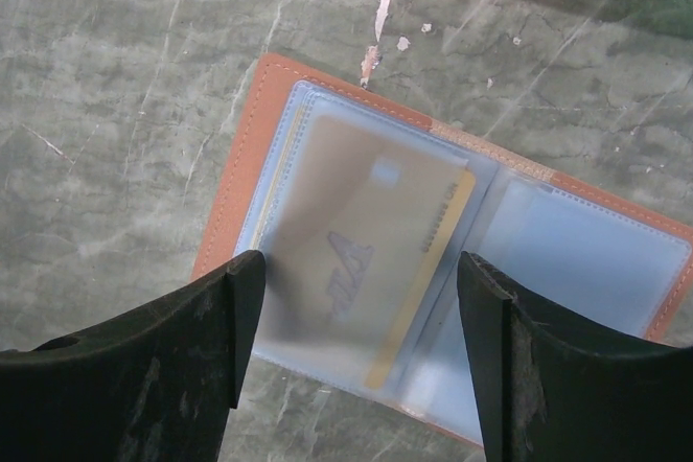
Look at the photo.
How far away along the pointing direction is the card holder @ column 365, row 190 from the gripper fingertips? I need it in centimetres. Round it. Answer: 2cm
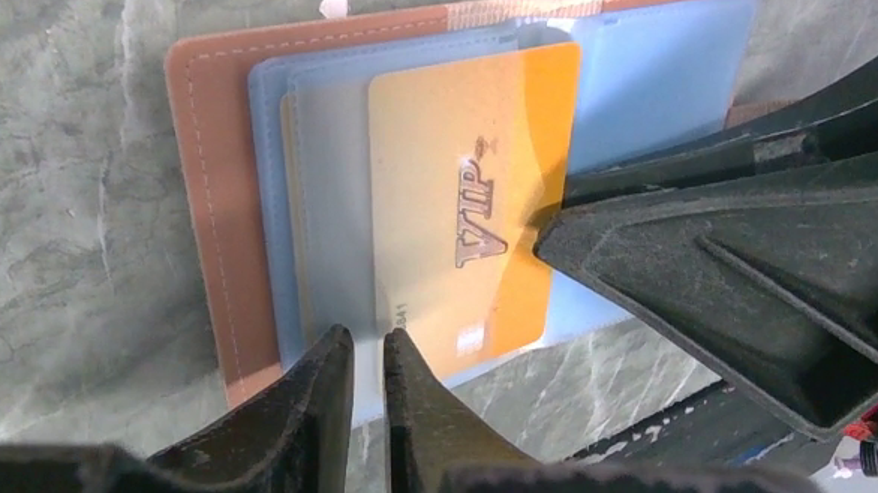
How far away along the pointing direction is the yellow-orange card @ column 471, row 117 from the gripper fingertips? I need it in centimetres. Round it. Answer: 3cm
